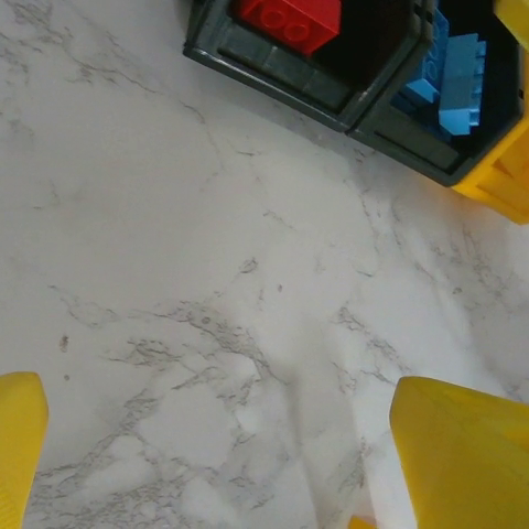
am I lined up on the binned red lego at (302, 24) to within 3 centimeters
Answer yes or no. No.
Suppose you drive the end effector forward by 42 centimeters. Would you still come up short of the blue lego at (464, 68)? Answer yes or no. No.
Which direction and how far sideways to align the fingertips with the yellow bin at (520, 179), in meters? right by 0.276
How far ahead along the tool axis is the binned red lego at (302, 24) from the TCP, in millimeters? 190
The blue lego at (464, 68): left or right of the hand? right
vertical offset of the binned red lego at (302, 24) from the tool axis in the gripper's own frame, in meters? up by 0.071
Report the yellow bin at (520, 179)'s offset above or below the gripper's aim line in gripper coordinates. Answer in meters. down by 0.055
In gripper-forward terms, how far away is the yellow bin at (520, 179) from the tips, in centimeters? 31.8
